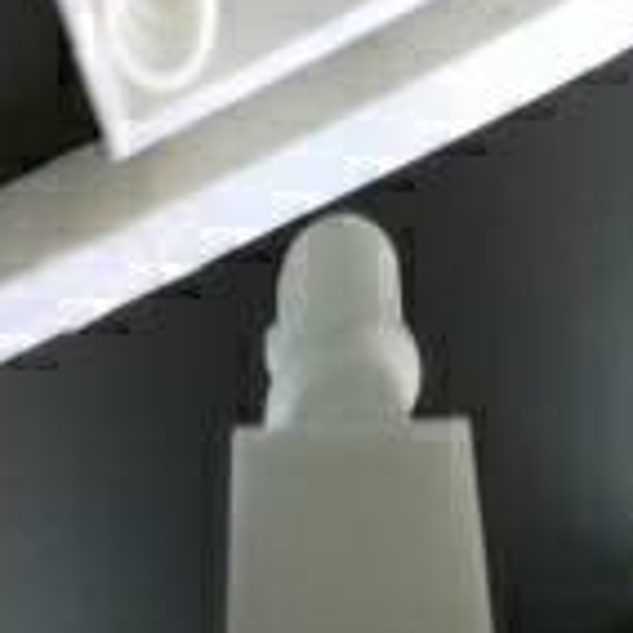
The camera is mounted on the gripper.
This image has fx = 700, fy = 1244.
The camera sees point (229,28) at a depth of 23.4 cm.
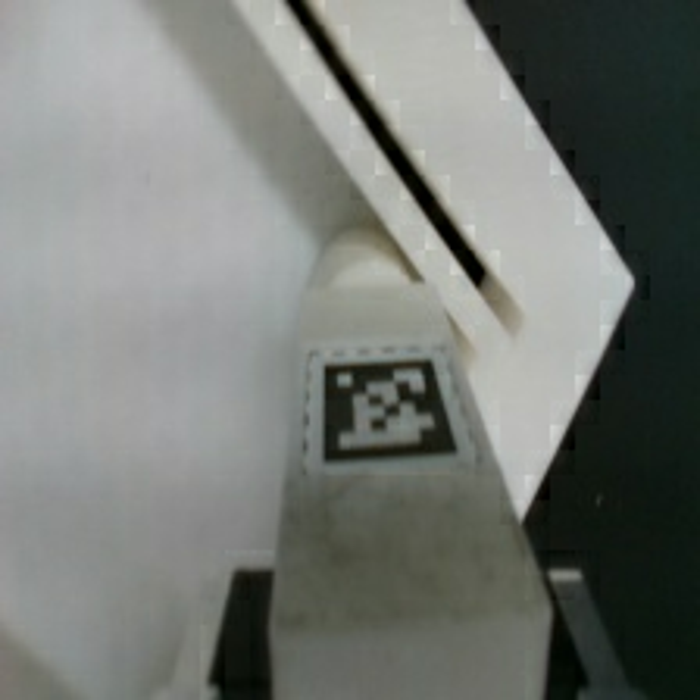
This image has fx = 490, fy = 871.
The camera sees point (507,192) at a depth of 11.3 cm.
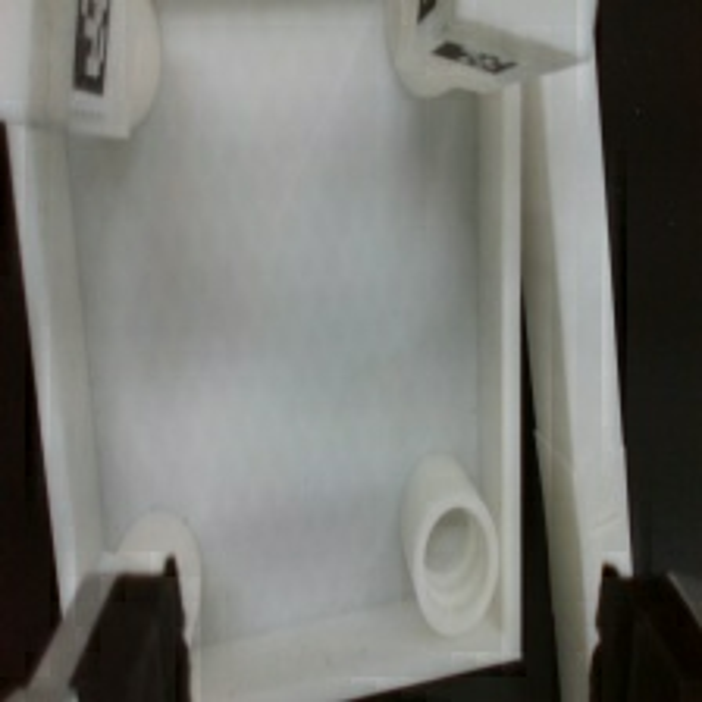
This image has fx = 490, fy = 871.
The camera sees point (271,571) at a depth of 20.4 cm.
